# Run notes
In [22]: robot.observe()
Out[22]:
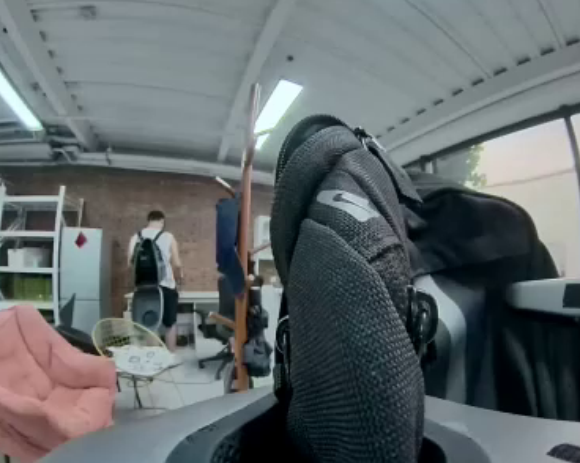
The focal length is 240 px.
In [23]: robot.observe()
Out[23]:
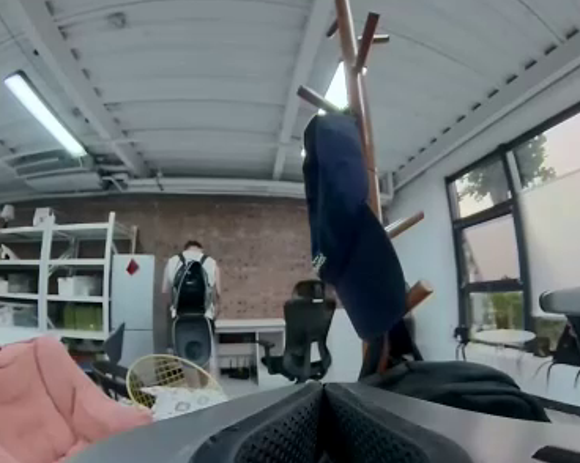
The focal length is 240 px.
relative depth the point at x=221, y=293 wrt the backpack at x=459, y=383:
2.94 meters
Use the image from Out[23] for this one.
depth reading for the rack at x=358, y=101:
0.33 meters
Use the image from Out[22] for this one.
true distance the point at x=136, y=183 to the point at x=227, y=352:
2.77 meters
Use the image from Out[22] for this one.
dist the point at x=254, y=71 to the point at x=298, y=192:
2.29 meters
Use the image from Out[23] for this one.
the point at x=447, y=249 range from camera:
2.70 meters
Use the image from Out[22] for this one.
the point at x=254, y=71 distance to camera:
1.90 meters
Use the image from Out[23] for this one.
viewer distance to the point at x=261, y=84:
2.09 meters
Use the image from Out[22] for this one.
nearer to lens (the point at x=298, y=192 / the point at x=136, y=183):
The point at x=298, y=192
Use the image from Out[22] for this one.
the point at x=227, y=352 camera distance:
2.33 meters
